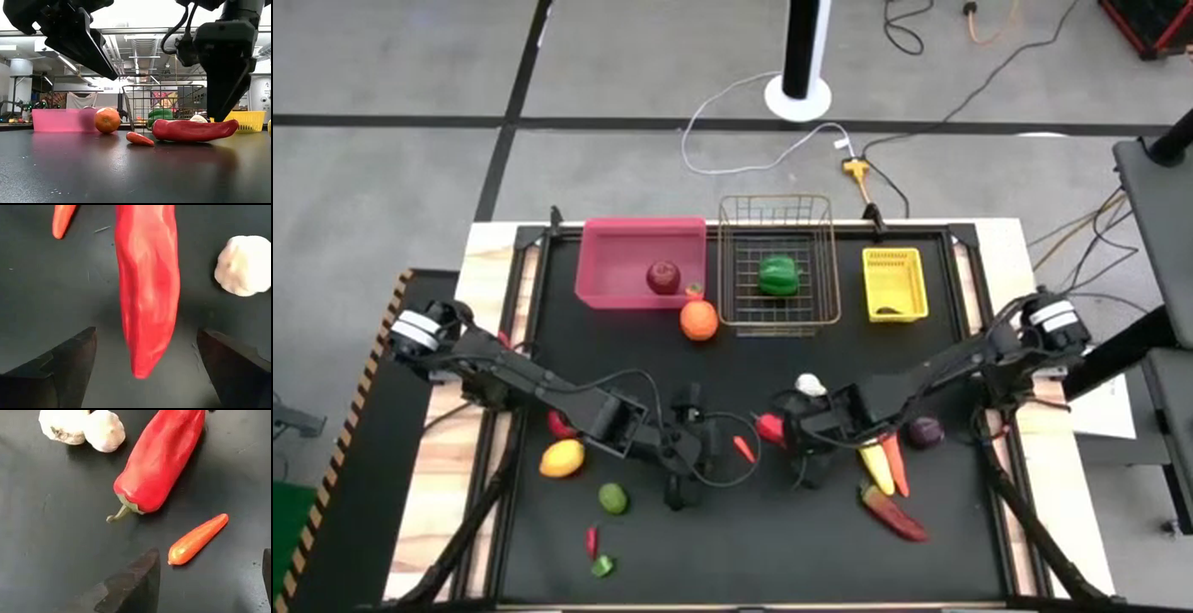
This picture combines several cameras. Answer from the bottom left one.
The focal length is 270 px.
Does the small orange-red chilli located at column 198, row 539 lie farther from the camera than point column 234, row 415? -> No.
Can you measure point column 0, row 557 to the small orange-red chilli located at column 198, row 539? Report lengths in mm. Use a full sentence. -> A string stretched from point column 0, row 557 to the small orange-red chilli located at column 198, row 539 would measure 172 millimetres.
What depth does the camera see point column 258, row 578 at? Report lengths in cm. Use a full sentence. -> The z-distance from the camera to point column 258, row 578 is 17.7 centimetres.
